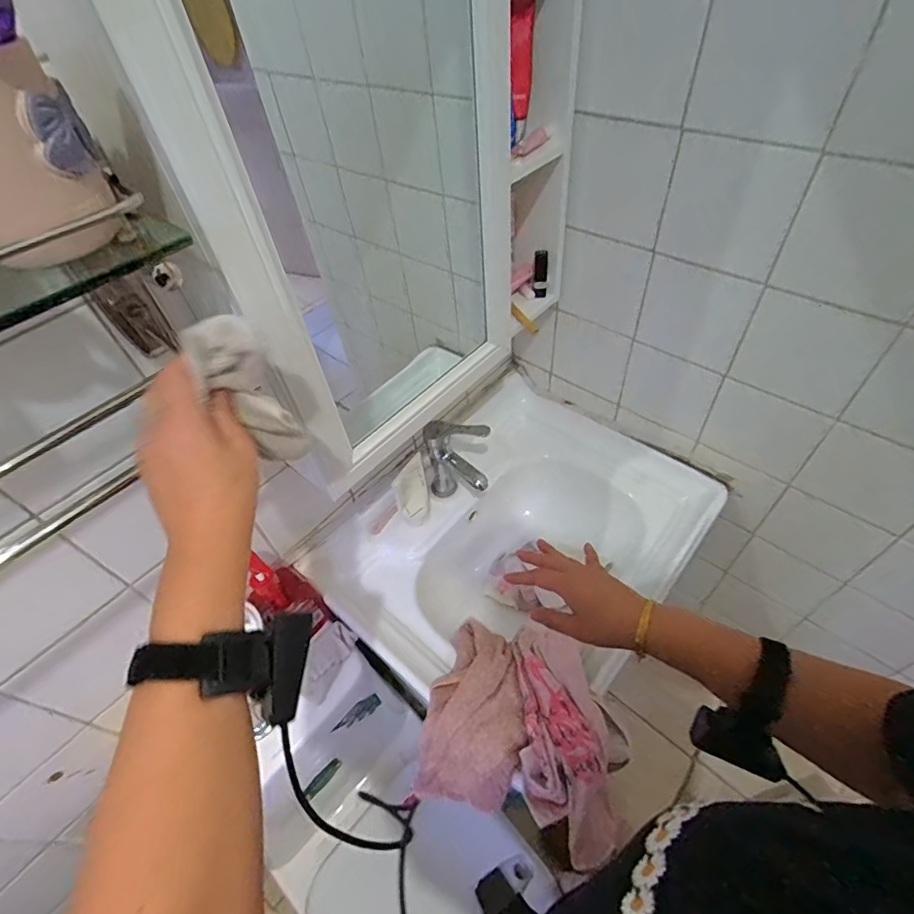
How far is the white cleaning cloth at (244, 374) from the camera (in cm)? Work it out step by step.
Endpoints: (205, 318), (278, 461)
Actual size ≈ 11.9 cm
Size in the image = √((278 − 205)² + (461 − 318)²) = 161 px
Focal length ≈ 490 px
Depth = focal length × actual size ÷ size in the image = 490 × 11.9 ÷ 161 = 36.2 cm
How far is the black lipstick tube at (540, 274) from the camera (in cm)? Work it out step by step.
Endpoints: (541, 250), (539, 298)
Actual size ≈ 8.0 cm
Size in the image = √((541 − 539)² + (298 − 250)²) = 48 px
Depth = focal length × actual size ÷ size in the image = 490 × 8.0 ÷ 48 = 81.7 cm
